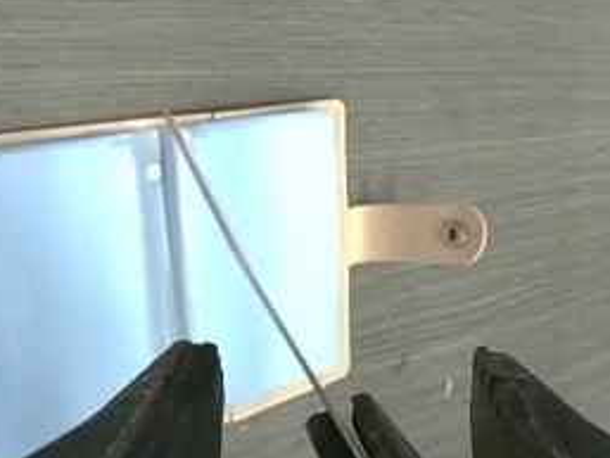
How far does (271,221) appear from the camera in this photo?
1.018 ft

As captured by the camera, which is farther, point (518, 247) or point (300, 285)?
point (518, 247)

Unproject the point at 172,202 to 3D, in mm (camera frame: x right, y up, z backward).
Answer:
(-40, 8, -287)

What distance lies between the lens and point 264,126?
0.302 meters

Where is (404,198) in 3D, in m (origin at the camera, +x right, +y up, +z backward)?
(0.039, 0.012, -0.364)

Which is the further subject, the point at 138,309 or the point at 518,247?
the point at 518,247

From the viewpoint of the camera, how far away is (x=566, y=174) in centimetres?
43.5

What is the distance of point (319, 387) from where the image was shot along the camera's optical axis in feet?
1.104

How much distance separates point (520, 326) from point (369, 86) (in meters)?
0.149

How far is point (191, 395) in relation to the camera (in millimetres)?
122

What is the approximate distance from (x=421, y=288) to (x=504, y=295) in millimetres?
57

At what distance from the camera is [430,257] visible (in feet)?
1.104

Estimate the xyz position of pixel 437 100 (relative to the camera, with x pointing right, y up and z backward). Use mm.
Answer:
(53, 51, -369)

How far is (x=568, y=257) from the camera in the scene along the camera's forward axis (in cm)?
44.6

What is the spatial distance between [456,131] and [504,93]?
0.034 metres

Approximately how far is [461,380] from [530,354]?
0.167 ft

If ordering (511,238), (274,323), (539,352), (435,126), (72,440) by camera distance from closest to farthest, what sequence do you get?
1. (72,440)
2. (274,323)
3. (435,126)
4. (511,238)
5. (539,352)

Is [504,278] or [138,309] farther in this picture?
[504,278]

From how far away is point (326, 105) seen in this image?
32.5 cm

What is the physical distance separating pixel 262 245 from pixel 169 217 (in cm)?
3.6

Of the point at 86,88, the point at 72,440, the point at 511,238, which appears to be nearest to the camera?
the point at 72,440

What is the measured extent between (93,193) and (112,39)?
1.77 inches

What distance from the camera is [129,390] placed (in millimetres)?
124
